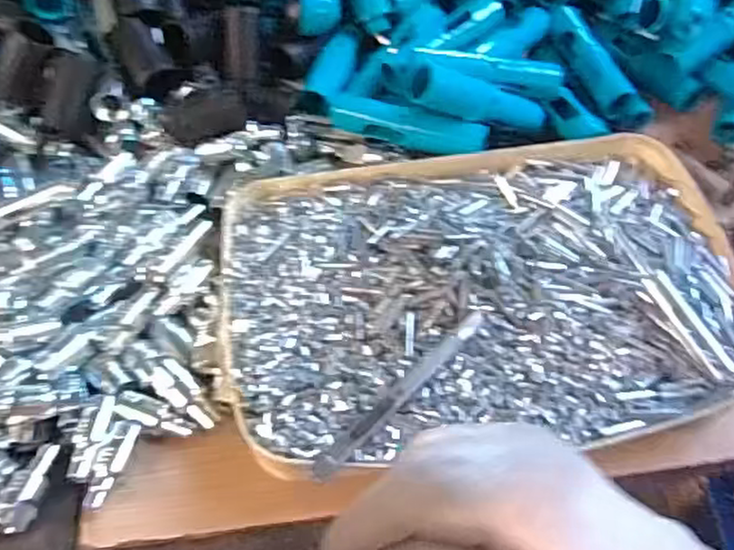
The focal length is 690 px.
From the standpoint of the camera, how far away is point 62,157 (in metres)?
0.559

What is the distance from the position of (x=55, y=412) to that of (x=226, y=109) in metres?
0.247

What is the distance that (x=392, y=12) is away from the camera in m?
0.597

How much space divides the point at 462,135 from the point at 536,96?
8.1cm

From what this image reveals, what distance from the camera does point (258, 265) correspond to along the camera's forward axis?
461 mm

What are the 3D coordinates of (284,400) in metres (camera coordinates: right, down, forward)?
(-0.047, 0.072, 0.395)

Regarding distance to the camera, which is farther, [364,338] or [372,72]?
[372,72]

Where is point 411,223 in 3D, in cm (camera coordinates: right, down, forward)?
(3.1, -3.6, 47.3)

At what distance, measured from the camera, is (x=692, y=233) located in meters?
0.474

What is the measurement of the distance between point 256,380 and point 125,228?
17.5cm

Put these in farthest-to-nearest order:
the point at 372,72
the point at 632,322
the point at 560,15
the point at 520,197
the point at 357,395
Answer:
the point at 560,15 > the point at 372,72 > the point at 520,197 > the point at 632,322 > the point at 357,395

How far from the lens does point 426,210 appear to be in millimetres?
489

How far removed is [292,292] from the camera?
44.3 cm

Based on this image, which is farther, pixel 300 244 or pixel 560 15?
pixel 560 15

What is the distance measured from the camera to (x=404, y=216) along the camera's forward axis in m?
0.480

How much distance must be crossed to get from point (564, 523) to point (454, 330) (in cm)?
19.8

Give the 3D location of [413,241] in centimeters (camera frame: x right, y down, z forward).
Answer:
(3.1, -2.3, 45.6)

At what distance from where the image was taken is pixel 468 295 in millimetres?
426

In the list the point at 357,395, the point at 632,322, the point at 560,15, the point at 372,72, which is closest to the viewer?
the point at 357,395

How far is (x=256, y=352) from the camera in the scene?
41.7 cm

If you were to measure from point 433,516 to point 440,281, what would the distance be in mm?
213

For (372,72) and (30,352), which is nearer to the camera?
(30,352)

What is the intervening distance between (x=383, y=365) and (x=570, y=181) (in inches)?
8.54
